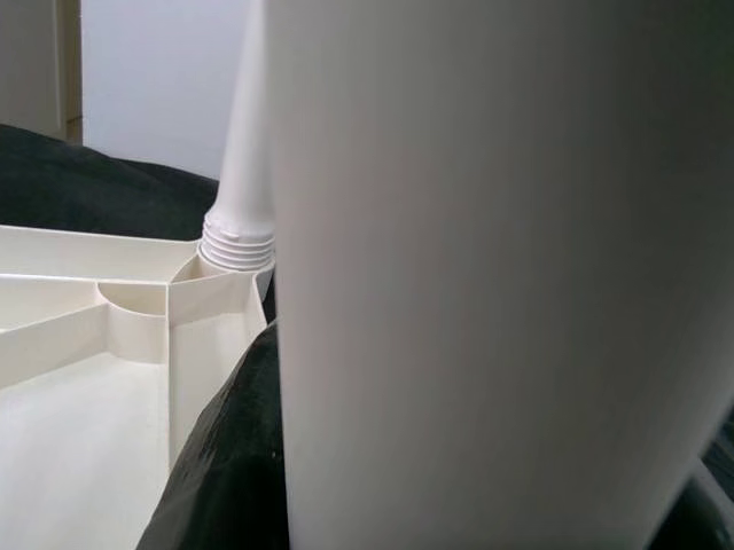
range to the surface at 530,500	2.4 in
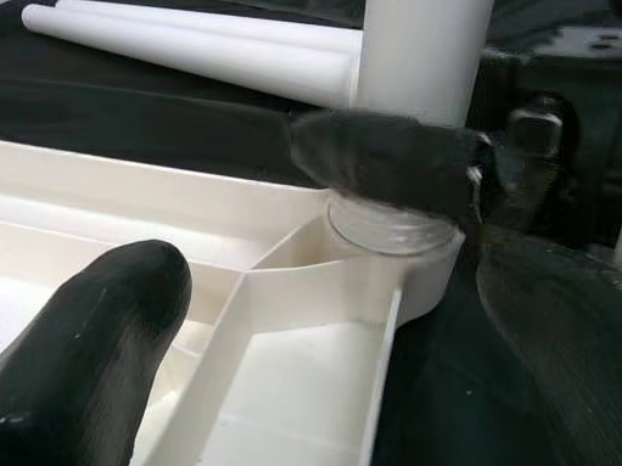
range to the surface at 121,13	15.8 in
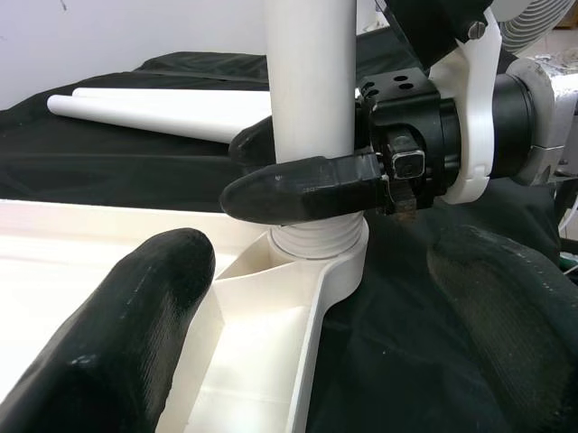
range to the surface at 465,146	5.5 in
